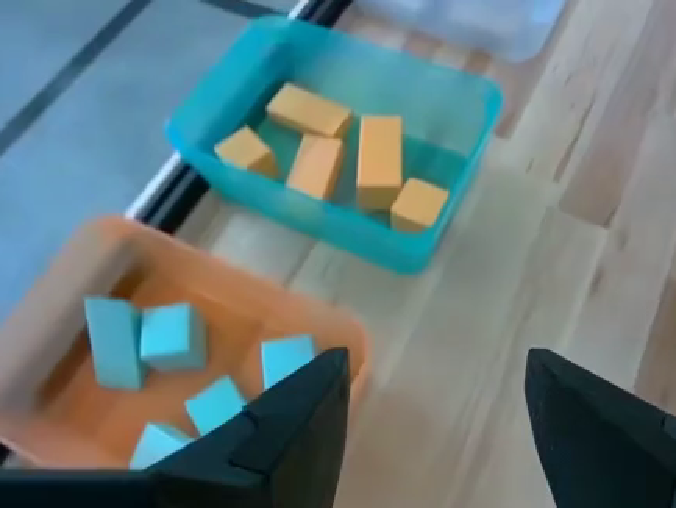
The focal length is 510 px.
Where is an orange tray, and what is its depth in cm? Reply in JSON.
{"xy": [30, 397], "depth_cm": 29.4}
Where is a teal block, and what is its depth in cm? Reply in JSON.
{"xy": [110, 313], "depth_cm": 29.1}
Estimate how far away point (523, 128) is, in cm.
38.4
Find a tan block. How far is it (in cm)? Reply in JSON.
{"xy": [297, 108], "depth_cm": 37.9}
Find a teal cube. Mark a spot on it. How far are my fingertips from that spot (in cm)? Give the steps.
Where the fingertips would meet: at (447, 374), depth: about 11.0 cm
Teal cube: at (217, 404), depth: about 28.7 cm
Forward = object depth - fingertip depth = 28.7 - 11.0 = 17.7 cm
Right of the fingertips: about -11.4 cm
Down from the fingertips: about 4.8 cm
Total distance = sqrt(forward^2 + right^2 + down^2) = sqrt(17.7^2 + (-11.4)^2 + 4.8^2) = 21.6 cm
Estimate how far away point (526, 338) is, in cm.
31.5
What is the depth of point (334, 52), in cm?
35.6
